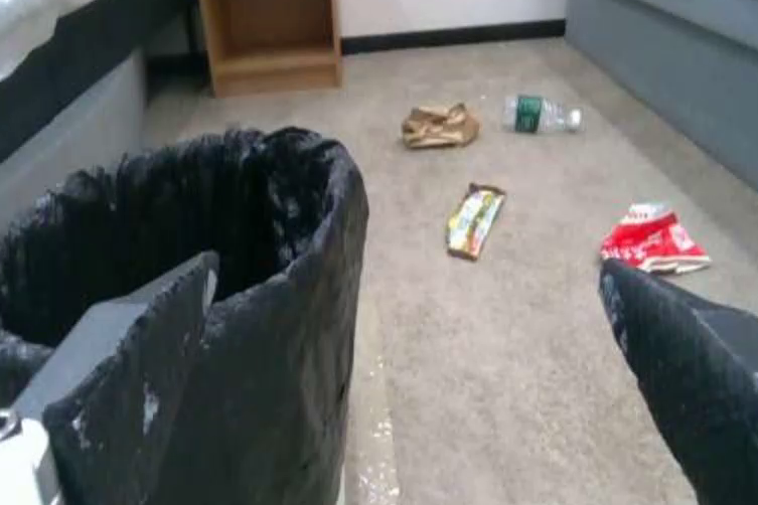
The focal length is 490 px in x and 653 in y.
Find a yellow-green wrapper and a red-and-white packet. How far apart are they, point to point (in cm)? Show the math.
Yellow-green wrapper: at (475, 219), depth ≈ 87.9 cm
Red-and-white packet: at (653, 237), depth ≈ 76.5 cm
Gap in the image plane ≈ 26.0 cm
Depth gap = 87.9 − 76.5 = 11.4 cm
Straight-line distance = √(gap in the image plane² + depth gap²) = √(26.0² + 11.4²) = 28.4 cm
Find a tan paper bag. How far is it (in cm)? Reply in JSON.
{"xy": [439, 126], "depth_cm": 112.2}
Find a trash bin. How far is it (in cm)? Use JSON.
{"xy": [280, 388], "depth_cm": 28.7}
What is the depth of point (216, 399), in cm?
25.7
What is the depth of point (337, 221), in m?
0.32
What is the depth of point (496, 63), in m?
1.57
